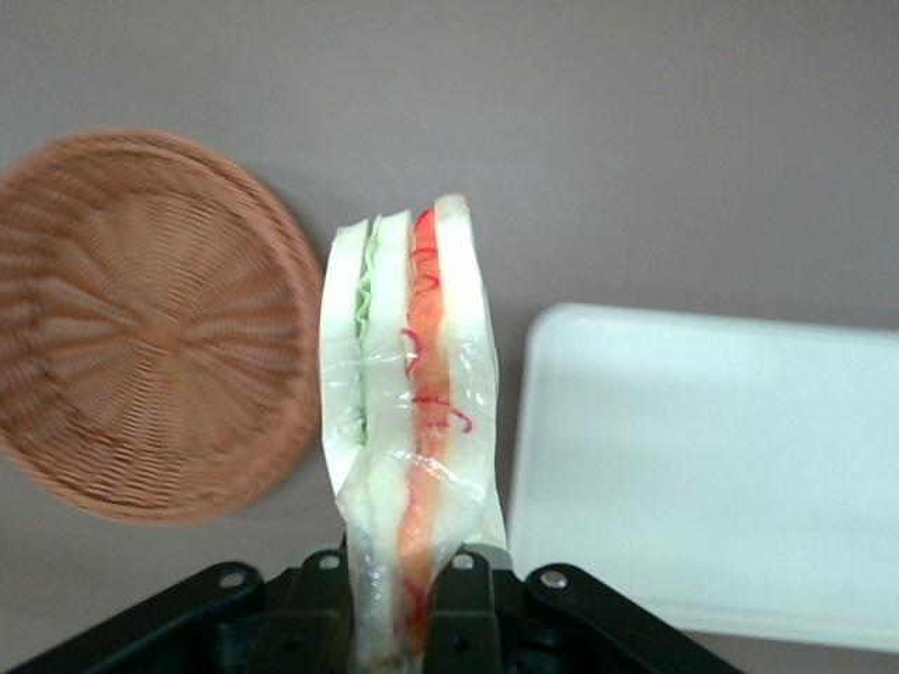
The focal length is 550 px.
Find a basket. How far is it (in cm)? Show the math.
Position in the image: (141, 323)
Endpoints: (160, 132), (160, 524)
Size in the image = 524 − 132 = 392 px
Physical size ≈ 28.8 cm
Depth = focal length × physical size ÷ size in the image = 550 × 28.8 ÷ 392 = 40.4 cm
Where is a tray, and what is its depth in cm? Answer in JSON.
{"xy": [717, 464], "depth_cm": 44.8}
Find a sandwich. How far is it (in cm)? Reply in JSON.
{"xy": [409, 423], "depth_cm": 13.4}
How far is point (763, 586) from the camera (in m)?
0.461
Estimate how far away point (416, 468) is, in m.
0.128
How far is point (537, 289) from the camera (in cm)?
43.5
